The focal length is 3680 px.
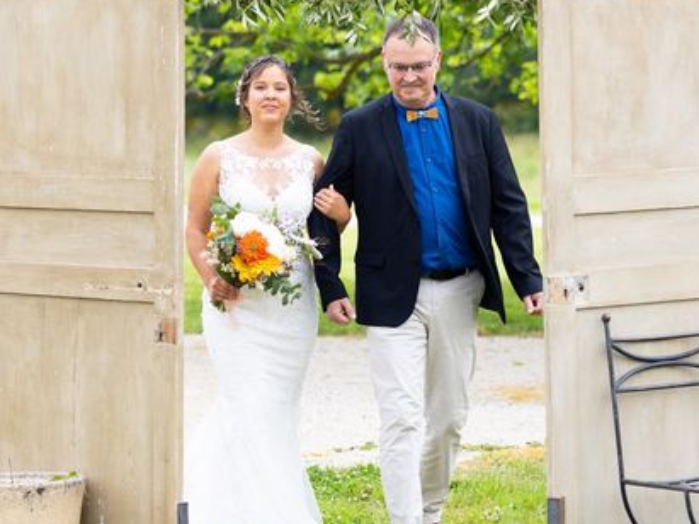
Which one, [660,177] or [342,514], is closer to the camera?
[660,177]

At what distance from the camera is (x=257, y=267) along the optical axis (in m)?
14.5

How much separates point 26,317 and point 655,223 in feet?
7.74

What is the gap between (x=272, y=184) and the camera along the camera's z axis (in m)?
15.2

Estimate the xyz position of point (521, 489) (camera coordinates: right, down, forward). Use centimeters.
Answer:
(83, 110, 1786)

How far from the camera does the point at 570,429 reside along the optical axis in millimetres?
12949

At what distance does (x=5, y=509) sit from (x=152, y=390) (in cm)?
66

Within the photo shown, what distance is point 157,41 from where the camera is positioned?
503 inches

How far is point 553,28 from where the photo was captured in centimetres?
1275

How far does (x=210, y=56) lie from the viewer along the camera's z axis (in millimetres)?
38819

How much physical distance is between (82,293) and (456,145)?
189 centimetres

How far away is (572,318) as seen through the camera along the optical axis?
12893 mm

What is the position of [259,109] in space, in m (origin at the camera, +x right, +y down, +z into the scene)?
(-0.38, -0.63, 15.33)

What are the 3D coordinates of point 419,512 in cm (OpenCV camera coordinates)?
(27, 98, 1441)

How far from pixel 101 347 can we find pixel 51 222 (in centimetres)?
51

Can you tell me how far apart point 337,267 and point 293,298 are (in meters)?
0.31

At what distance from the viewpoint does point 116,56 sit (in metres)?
13.0

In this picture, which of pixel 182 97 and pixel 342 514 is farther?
pixel 342 514

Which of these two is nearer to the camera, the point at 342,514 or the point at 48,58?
the point at 48,58

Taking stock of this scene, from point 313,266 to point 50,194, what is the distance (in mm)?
1983

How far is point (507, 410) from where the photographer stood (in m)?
24.1
